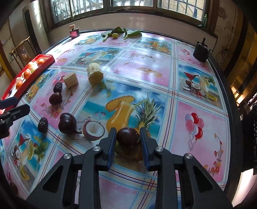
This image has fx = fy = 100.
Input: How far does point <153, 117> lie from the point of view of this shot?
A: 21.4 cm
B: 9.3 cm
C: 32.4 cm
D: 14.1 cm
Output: D
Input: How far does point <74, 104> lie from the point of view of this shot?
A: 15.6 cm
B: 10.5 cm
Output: A
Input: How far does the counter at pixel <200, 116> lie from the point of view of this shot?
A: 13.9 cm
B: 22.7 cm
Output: A
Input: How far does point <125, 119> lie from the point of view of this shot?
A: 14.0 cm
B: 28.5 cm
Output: A
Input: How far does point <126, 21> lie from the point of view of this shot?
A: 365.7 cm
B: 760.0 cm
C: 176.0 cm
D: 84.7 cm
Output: D
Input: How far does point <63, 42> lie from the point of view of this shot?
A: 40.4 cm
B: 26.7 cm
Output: A
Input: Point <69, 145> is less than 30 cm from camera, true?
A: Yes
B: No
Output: A
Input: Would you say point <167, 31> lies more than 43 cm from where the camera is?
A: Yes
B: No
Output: A
